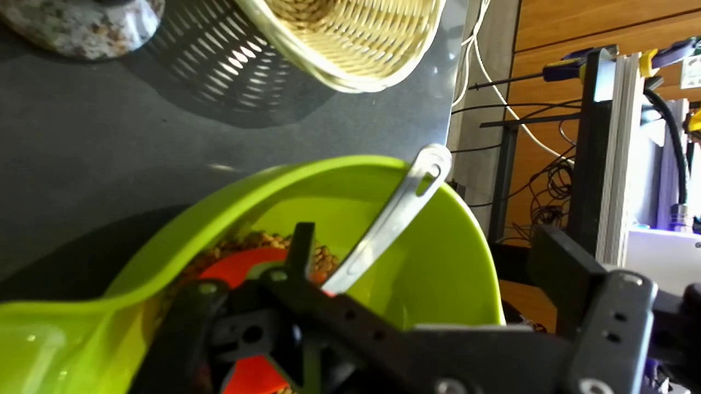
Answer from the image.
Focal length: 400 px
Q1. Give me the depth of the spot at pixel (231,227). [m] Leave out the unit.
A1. 0.190

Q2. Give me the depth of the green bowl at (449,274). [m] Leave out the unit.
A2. 0.203

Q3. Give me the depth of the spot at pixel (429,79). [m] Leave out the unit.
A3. 0.298

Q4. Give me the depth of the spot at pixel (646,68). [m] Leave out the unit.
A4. 0.492

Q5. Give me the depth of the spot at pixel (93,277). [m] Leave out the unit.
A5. 0.162

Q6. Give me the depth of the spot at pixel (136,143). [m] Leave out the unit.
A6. 0.170

